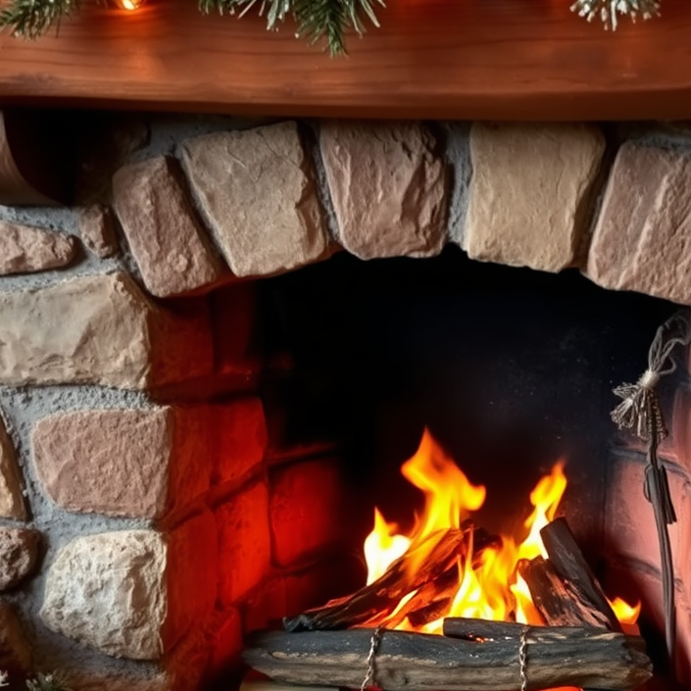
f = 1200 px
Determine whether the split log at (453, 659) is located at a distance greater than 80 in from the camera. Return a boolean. false
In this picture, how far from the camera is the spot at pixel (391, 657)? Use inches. 44.0
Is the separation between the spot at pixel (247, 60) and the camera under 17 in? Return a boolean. false
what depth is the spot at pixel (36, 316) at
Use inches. 39.0
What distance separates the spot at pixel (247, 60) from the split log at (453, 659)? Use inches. 21.6
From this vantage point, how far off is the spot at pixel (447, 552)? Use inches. 49.7
